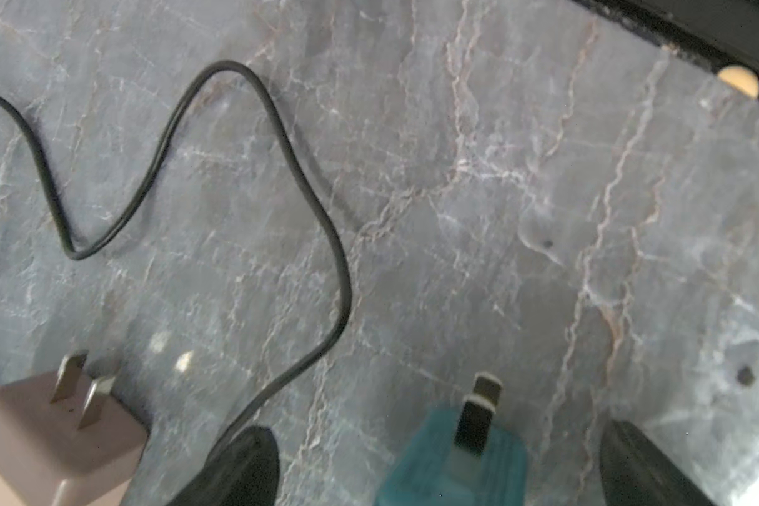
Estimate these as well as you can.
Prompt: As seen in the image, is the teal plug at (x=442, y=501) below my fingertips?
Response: Yes.

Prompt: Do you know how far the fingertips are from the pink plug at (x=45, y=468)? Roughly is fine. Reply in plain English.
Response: Around 0.11m to the pink plug at (x=45, y=468).

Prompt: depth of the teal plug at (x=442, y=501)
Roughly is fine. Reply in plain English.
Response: 0.08m from the camera.

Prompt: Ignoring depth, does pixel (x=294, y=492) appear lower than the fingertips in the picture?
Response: Yes.

